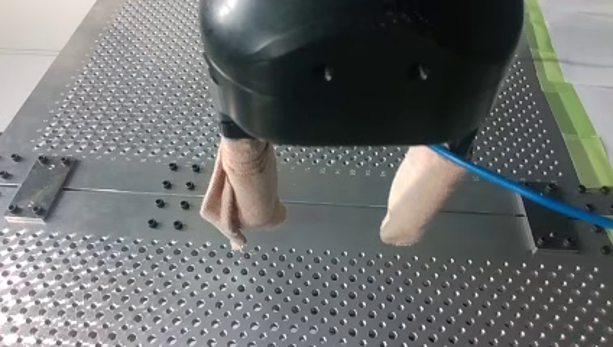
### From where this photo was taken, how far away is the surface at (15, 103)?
667 millimeters.

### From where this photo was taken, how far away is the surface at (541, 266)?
493 millimeters.

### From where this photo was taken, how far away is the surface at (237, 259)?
496 millimeters.

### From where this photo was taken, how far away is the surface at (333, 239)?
513 millimeters.

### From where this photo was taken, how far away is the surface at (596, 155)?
600 millimeters.

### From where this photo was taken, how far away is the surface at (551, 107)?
661 millimeters.

